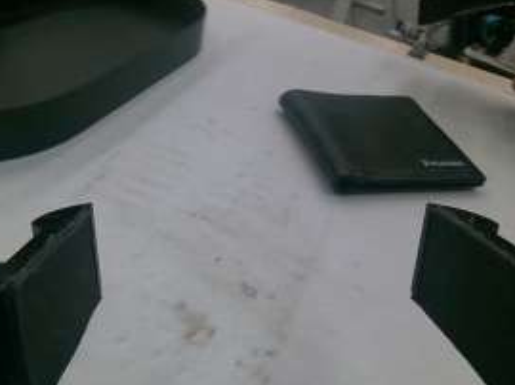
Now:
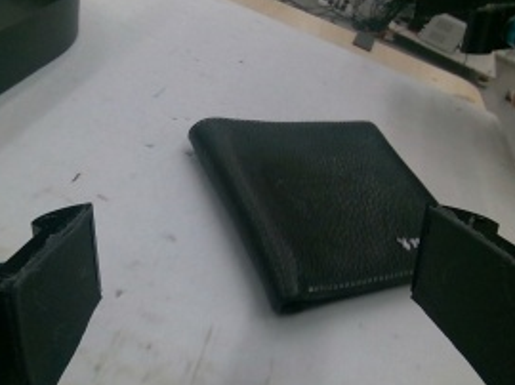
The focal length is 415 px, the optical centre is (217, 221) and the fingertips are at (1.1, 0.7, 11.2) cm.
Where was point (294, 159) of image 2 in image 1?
[348, 111]
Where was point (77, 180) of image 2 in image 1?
[212, 122]
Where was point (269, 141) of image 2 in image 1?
[332, 102]
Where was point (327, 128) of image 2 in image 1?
[372, 97]
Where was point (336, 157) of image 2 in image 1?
[383, 116]
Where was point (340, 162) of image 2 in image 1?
[386, 119]
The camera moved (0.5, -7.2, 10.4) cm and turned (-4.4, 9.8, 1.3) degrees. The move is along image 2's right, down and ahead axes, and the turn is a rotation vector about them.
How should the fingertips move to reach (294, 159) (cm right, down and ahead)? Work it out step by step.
Same point in image 1: (348, 111)
Lens distortion: small
Without the rotation = (348, 111) rotated by (4.4, -9.8, -1.3) degrees = (273, 79)
Disparity in y = 79 - 159 = -80 px
Pixels from centre = 79 - 221 = -142 px
Depth = (focal length * move down - pixels from centre * move ahead) / disparity = (415 * (-7.2) - (-142) * 10.4) / (-80) = (-2988 - (-1476.8)) / (-80) = -1511.2 / (-80) = 18.9 cm
Right of the camera = (x - centre x) * depth / focal length = (294 - 217) * 18.9 / 415 = 3.5 cm
Down from the camera = (y - centre y) * depth / focal length = (159 - 221) * 18.9 / 415 = -2.8 cm
From the fingertips = (right, down, depth) - fingertips = (3.5, -2.8, 18.9) - (1.1, 0.7, 11.2) = (2.4, -3.5, 7.7) cm
Would the fingertips close on that exact spot? no
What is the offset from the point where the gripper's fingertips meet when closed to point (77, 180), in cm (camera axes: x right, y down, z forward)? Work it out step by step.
Same point in image 1: (212, 122)
Lens distortion: small
Without the rotation = (212, 122) rotated by (4.4, -9.8, -1.3) degrees = (136, 86)
Disparity in y = 86 - 180 = -94 px
Pixels from centre = 86 - 221 = -135 px
Depth = (focal length * move down - pixels from centre * move ahead) / disparity = (415 * (-7.2) - (-135) * 10.4) / (-94) = (-2988 - (-1404)) / (-94) = -1584 / (-94) = 16.9 cm
Right of the camera = (x - centre x) * depth / focal length = (77 - 217) * 16.9 / 415 = -5.7 cm
Down from the camera = (y - centre y) * depth / focal length = (180 - 221) * 16.9 / 415 = -1.7 cm
From the fingertips = (right, down, depth) - fingertips = (-5.7, -1.7, 16.9) - (1.1, 0.7, 11.2) = (-6.8, -2.4, 5.7) cm
Would the fingertips close on that exact spot? no
